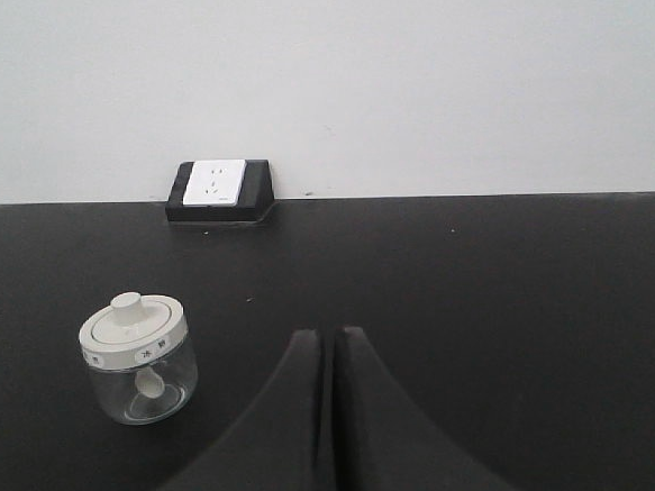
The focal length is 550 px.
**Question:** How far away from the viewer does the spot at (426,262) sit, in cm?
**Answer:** 65.9 cm

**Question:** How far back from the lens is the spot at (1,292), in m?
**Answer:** 0.683 m

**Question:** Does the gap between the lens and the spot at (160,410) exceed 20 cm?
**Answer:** yes

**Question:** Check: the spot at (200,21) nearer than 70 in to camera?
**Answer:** yes

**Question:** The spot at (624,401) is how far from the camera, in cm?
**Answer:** 43.1 cm

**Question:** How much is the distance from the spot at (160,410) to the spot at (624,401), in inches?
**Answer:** 14.2 in

